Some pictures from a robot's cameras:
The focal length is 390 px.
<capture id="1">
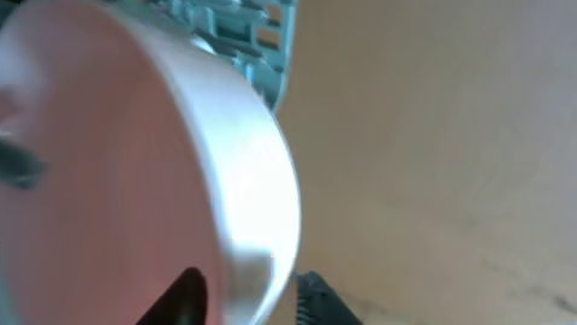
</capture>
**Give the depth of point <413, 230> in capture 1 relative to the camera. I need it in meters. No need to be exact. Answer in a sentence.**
From the lens, point <413, 230> in capture 1 is about 0.79 meters away.

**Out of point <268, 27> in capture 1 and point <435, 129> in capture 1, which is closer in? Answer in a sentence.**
Of point <268, 27> in capture 1 and point <435, 129> in capture 1, nearest the camera position is point <268, 27> in capture 1.

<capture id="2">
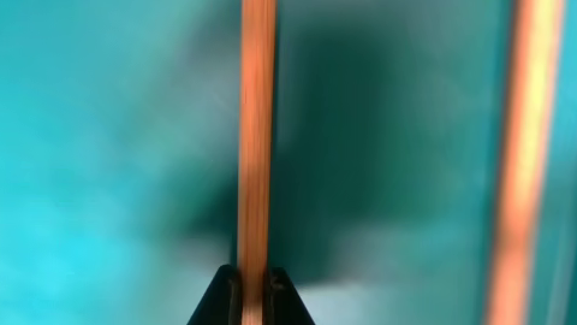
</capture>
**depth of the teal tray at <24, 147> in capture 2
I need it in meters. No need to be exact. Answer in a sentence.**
The depth of the teal tray at <24, 147> in capture 2 is 0.09 meters.

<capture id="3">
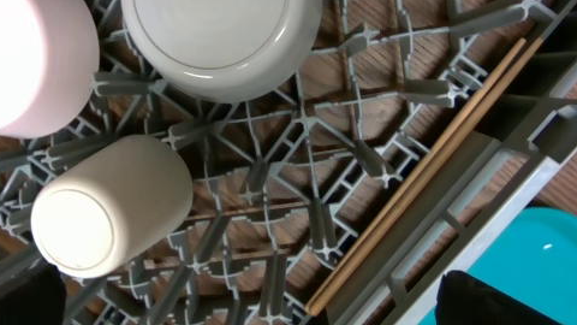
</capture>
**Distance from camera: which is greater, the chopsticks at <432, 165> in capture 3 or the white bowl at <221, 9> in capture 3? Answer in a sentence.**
Comparing the white bowl at <221, 9> in capture 3 and the chopsticks at <432, 165> in capture 3, the more distant object is the chopsticks.

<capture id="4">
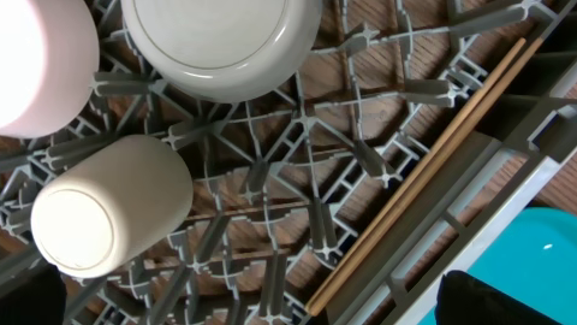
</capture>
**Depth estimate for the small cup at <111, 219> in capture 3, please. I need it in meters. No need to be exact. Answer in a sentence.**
The camera is separated from the small cup at <111, 219> in capture 3 by 0.19 meters.

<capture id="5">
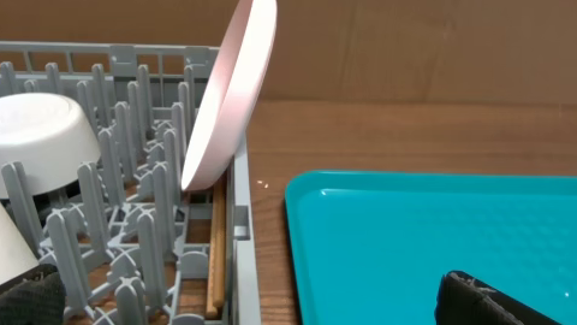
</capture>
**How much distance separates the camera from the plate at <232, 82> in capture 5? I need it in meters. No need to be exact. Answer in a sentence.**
The scene depth at the plate at <232, 82> in capture 5 is 0.24 meters.

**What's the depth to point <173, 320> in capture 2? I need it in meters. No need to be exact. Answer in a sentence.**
From the lens, point <173, 320> in capture 2 is about 0.11 meters away.

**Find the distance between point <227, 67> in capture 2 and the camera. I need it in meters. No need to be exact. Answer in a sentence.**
The distance from the camera to point <227, 67> in capture 2 comes out to 0.09 meters.

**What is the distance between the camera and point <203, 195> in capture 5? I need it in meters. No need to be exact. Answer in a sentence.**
The camera is separated from point <203, 195> in capture 5 by 0.38 meters.

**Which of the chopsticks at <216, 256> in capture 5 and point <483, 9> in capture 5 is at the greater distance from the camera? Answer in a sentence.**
Of the chopsticks at <216, 256> in capture 5 and point <483, 9> in capture 5, the one farther from the camera is point <483, 9> in capture 5.

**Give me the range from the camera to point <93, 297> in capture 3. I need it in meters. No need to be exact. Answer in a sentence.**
By my estimate, point <93, 297> in capture 3 is 0.33 meters from the camera.

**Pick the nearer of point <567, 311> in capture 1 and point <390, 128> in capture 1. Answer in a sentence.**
From the camera's viewpoint, the closer of point <567, 311> in capture 1 and point <390, 128> in capture 1 is point <390, 128> in capture 1.

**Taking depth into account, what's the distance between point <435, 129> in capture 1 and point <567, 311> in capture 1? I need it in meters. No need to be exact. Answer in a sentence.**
Measured in 3D, the distance from point <435, 129> in capture 1 to point <567, 311> in capture 1 is 0.56 meters.

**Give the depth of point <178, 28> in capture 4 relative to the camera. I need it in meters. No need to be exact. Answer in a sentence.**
Relative to the camera, point <178, 28> in capture 4 sits at a depth of 0.20 meters.

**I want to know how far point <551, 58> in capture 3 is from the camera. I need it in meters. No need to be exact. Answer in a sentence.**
The estimated depth of point <551, 58> in capture 3 from the camera is 0.25 meters.

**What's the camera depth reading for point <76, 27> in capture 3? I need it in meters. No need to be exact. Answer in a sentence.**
The estimated depth of point <76, 27> in capture 3 from the camera is 0.23 meters.

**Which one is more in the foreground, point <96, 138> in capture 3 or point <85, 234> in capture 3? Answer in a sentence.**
Between point <96, 138> in capture 3 and point <85, 234> in capture 3, the one that comes first in depth is point <85, 234> in capture 3.

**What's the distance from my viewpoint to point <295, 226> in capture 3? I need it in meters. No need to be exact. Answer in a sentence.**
From the lens, point <295, 226> in capture 3 is about 0.31 meters away.

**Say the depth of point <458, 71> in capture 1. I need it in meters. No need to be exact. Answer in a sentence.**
Point <458, 71> in capture 1 sits 0.45 meters from the camera.

